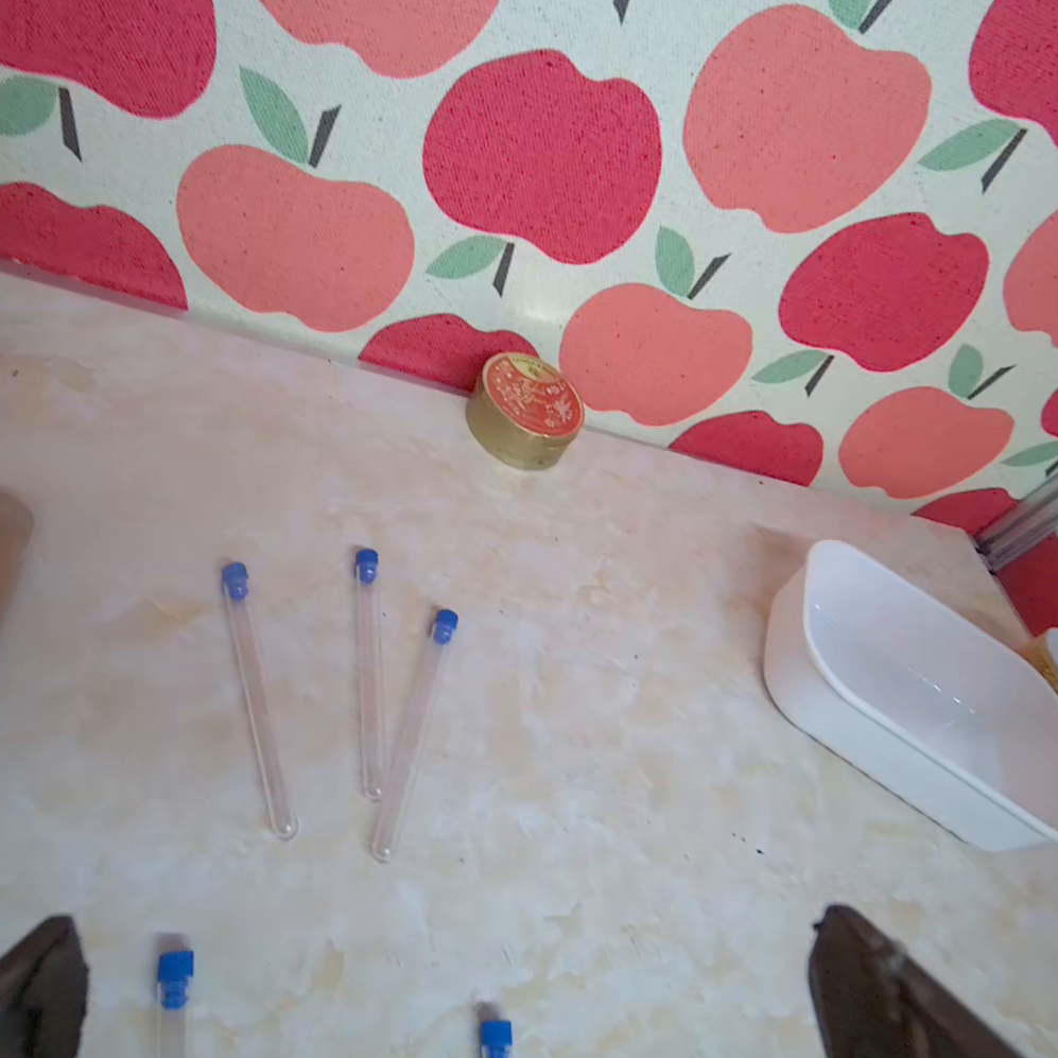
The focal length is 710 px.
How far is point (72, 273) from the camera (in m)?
0.579
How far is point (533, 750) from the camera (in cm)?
46.0
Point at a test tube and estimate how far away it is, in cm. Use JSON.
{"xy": [233, 572], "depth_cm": 44.7}
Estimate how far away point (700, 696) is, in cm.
54.0
